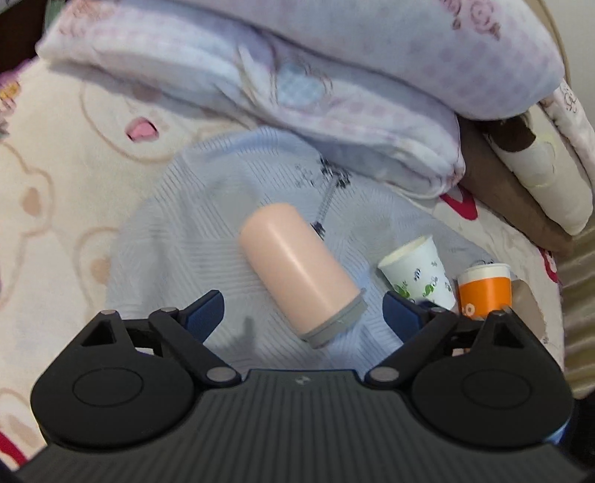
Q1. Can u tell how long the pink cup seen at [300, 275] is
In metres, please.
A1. 0.116 m

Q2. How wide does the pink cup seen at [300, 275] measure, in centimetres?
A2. 5.7 cm

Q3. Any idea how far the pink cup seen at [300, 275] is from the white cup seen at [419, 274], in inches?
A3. 5.1 in

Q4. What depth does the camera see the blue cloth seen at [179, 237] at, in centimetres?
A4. 22.8 cm

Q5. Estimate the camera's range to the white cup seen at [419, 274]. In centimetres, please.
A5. 25.6 cm

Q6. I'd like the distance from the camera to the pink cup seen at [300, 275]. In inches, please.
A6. 7.9 in

